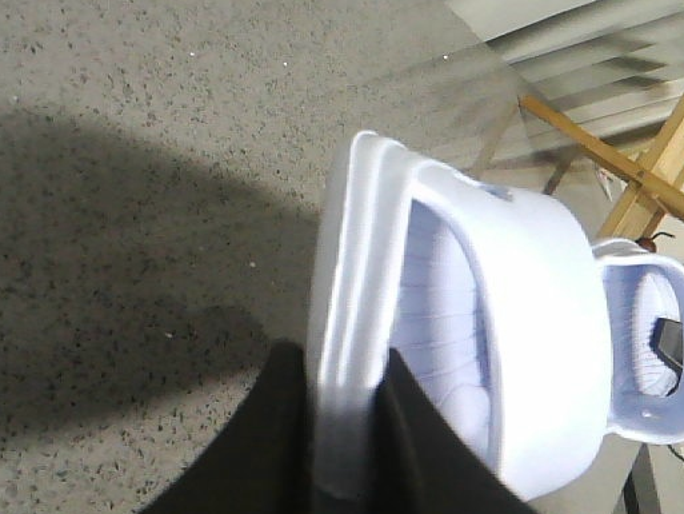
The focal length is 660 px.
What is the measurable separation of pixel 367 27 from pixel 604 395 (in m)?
0.420

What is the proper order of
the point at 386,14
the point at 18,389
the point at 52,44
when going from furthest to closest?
the point at 386,14
the point at 52,44
the point at 18,389

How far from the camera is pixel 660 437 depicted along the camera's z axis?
0.423m

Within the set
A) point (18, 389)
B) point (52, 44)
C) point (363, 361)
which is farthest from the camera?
point (52, 44)

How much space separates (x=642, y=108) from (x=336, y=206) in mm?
1272

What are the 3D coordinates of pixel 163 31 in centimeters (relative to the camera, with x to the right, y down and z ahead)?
(-8.3, -10.4, 29.8)

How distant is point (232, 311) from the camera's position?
0.309 meters

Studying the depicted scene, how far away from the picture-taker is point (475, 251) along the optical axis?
0.440 feet

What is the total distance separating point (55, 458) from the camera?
0.719ft

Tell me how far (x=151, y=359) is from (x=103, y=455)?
39 millimetres

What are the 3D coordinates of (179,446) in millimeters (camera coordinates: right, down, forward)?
(-64, 74, 267)

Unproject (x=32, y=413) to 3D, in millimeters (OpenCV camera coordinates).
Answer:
(-98, 49, 214)

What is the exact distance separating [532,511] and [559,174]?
1.133 meters

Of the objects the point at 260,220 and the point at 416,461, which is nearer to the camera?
the point at 416,461

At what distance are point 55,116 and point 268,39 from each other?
0.171m

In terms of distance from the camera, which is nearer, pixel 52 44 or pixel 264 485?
pixel 264 485

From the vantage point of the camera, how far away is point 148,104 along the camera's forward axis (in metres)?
0.282

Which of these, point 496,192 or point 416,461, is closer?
point 416,461

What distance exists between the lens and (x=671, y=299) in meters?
0.398

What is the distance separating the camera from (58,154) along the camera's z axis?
23.7cm

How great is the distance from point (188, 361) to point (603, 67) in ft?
3.084

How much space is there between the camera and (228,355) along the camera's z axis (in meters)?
0.302

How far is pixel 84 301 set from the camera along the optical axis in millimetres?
237
